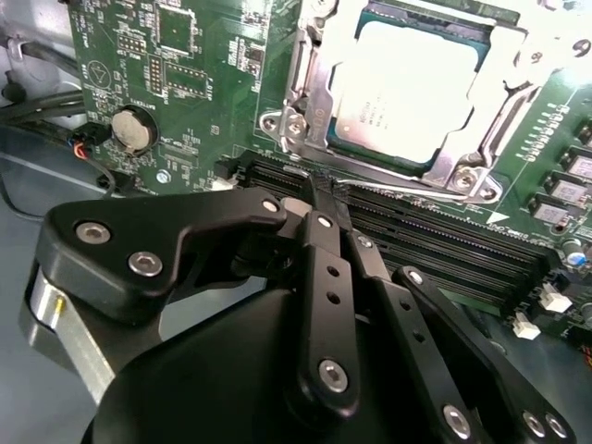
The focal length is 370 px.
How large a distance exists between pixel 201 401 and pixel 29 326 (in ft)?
0.148

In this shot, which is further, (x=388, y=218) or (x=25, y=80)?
(x=25, y=80)

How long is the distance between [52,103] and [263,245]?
0.164 metres

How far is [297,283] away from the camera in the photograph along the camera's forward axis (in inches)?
3.70

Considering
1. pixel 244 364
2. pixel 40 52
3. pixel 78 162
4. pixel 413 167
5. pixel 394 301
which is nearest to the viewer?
pixel 244 364

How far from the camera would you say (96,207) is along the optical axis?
78 millimetres

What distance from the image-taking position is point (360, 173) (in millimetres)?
157

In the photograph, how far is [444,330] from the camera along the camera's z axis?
0.102 meters

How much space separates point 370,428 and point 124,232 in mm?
61

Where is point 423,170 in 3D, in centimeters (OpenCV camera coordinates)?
(5.1, -2.0, 14.5)

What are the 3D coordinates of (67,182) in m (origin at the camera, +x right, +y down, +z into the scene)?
(-0.125, -0.021, 0.202)

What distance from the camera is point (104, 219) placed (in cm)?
7.6

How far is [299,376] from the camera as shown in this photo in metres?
0.061

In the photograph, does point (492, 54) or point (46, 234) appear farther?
point (492, 54)

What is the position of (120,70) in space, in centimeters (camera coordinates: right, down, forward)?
(-7.8, -6.7, 16.4)

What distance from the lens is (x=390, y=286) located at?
102mm

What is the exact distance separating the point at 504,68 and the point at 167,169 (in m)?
0.153

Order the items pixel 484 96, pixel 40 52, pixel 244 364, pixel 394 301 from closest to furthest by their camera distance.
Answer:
pixel 244 364, pixel 394 301, pixel 484 96, pixel 40 52

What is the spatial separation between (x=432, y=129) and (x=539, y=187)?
0.050 meters

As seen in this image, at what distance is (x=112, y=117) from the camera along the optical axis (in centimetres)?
18.0

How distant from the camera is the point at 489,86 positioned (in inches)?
4.73

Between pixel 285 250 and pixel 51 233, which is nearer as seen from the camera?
pixel 51 233

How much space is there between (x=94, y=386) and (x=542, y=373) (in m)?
0.182
